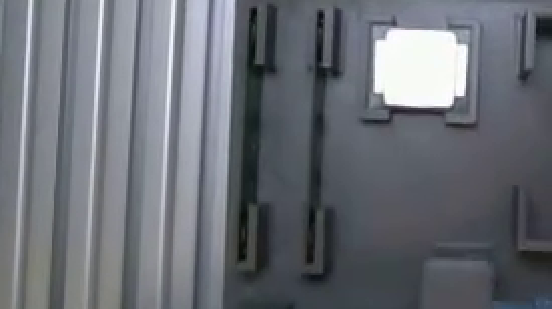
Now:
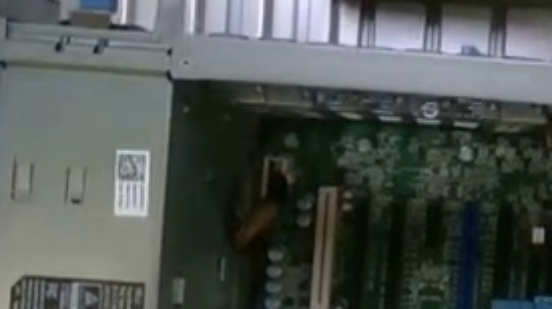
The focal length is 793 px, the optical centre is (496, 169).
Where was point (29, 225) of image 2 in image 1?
out of view
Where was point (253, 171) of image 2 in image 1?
out of view
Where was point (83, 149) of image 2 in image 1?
out of view
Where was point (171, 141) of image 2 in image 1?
out of view
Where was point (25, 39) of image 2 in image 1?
out of view
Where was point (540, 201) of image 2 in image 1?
out of view
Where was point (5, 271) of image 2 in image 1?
out of view
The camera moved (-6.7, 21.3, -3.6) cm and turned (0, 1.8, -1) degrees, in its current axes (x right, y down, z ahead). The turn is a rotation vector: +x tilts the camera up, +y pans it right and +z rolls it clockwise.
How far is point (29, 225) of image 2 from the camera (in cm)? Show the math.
Same point in image 1: out of view, so can't triangulate
Estimated depth ≈ 30.2 cm
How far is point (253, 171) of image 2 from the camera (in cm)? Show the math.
Same point in image 1: out of view, so can't triangulate
Estimated depth ≈ 43.5 cm
